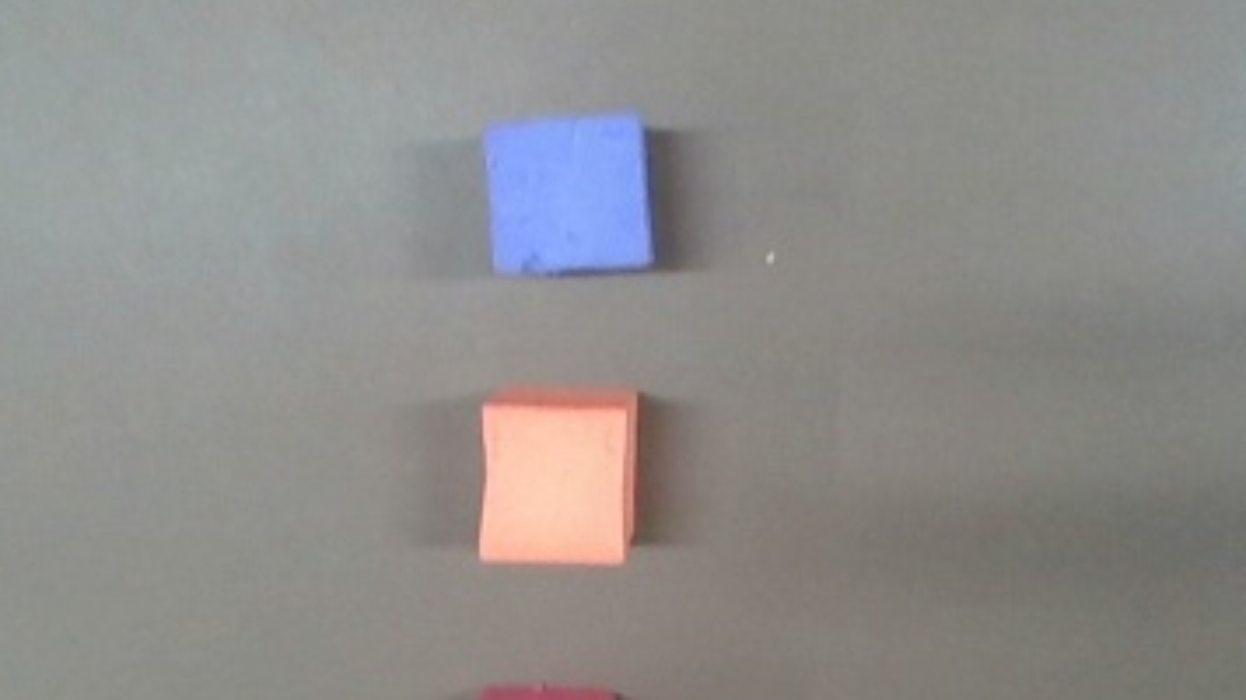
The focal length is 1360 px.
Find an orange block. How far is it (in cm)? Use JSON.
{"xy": [561, 442], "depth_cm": 53.7}
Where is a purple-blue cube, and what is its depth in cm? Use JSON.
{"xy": [568, 180], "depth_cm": 52.9}
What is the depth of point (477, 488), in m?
0.61
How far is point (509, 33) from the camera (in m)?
0.58
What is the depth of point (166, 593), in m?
0.62
